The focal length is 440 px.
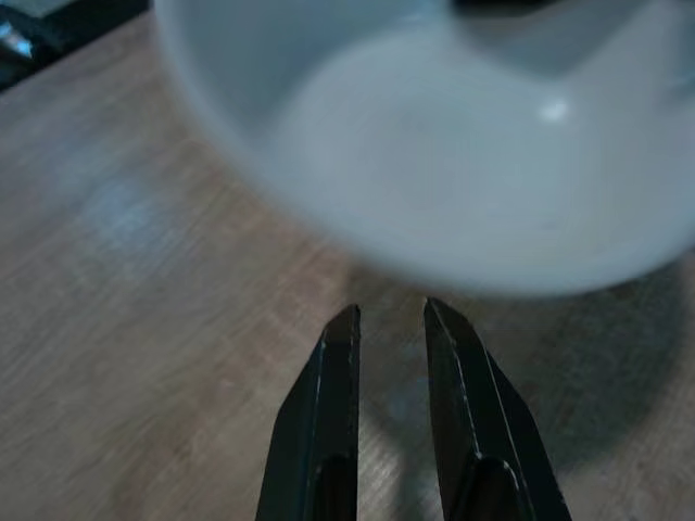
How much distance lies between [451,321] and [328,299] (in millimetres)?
88

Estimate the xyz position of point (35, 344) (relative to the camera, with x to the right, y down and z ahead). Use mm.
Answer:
(-140, 38, 196)

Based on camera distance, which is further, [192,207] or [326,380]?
[192,207]

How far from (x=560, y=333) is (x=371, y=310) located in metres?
0.066

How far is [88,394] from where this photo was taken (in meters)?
0.173

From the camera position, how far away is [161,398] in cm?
16.4

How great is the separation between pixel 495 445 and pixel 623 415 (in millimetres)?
89

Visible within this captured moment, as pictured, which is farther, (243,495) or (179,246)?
(179,246)

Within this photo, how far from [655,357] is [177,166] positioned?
9.90 inches

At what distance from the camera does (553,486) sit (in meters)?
0.062

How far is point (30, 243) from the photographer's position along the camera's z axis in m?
0.246

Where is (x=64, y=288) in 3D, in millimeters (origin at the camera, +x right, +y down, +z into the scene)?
(-140, 14, 215)

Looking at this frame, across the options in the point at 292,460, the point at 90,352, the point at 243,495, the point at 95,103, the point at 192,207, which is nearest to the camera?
the point at 292,460

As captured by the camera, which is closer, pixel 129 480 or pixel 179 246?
pixel 129 480

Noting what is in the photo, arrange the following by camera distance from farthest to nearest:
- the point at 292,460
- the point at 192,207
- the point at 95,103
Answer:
the point at 95,103
the point at 192,207
the point at 292,460

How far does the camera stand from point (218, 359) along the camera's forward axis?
6.68 inches

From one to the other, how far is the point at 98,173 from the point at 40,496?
0.641ft

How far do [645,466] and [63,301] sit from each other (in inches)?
9.34

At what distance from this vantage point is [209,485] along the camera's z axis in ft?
0.459

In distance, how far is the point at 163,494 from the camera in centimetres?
14.1

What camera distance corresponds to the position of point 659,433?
0.124 m

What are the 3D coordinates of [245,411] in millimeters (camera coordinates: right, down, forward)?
(-36, 53, 153)

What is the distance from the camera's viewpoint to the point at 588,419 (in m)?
0.132
